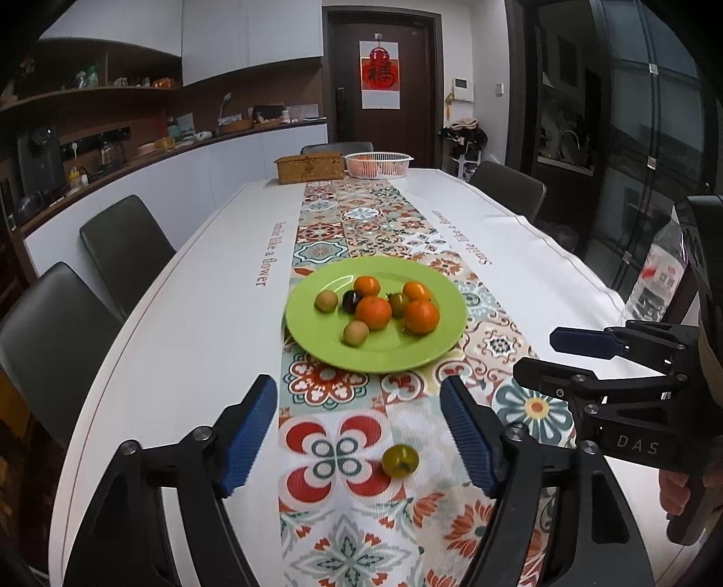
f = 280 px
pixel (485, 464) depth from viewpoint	6.7 cm.
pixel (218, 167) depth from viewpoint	161.9 cm.
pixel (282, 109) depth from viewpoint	163.6 cm.
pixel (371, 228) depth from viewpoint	56.5 cm.
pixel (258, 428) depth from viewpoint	9.5 cm.
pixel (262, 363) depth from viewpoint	28.8 cm.
